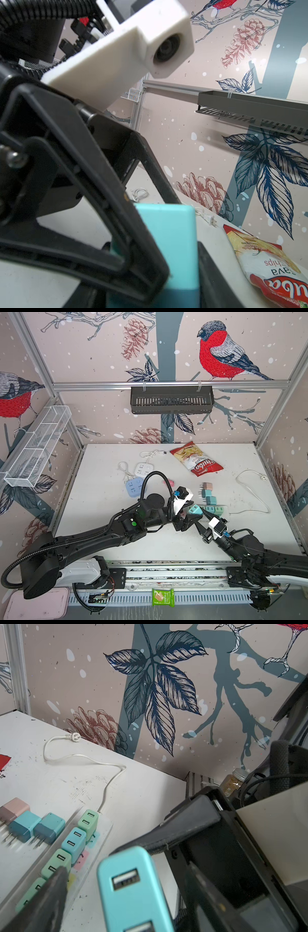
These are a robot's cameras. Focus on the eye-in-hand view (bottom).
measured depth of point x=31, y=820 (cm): 30.5
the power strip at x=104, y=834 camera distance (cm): 33.9
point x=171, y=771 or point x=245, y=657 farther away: point x=171, y=771
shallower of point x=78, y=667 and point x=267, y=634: point x=267, y=634
